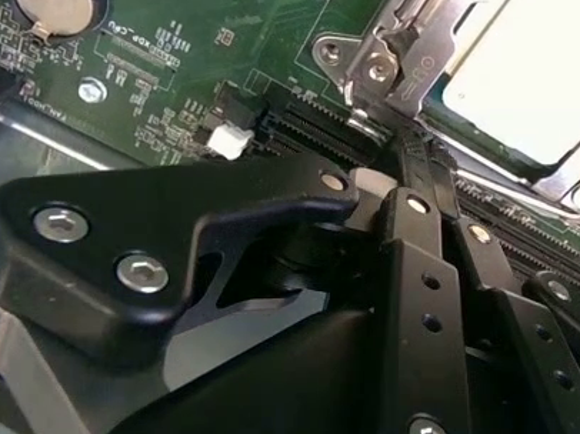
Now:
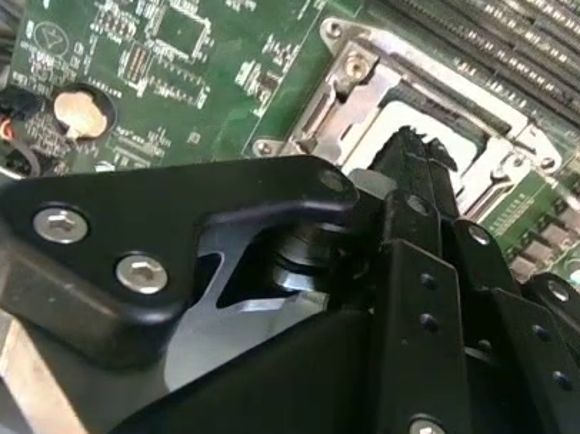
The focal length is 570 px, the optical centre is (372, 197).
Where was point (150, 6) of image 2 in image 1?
out of view
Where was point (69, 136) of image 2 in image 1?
[37, 32]
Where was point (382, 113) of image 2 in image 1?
out of view
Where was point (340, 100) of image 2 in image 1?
out of view
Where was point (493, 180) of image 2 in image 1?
out of view
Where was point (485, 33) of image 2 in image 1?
out of view
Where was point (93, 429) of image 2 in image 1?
on the gripper
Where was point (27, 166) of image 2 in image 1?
out of view
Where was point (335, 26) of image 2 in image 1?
out of view
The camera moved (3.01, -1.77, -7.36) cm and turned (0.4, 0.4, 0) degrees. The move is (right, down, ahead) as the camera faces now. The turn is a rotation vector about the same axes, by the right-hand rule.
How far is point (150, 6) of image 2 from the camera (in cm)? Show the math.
Same point in image 1: out of view, so can't triangulate
Depth by eye ≈ 19.2 cm
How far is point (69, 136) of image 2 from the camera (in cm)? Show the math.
Same point in image 1: (37, 32)
Lens distortion: too large to triangulate
Depth by eye ≈ 21.5 cm
